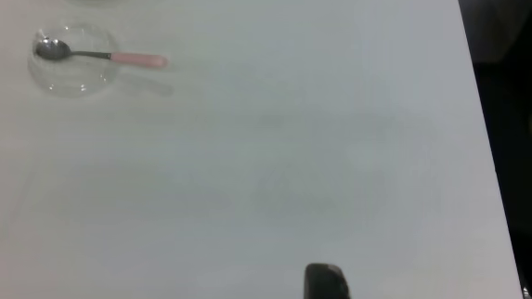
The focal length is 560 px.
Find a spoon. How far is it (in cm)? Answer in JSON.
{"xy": [47, 48], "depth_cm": 56.8}
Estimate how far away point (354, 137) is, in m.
0.527
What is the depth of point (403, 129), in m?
0.533
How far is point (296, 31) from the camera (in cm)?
58.6
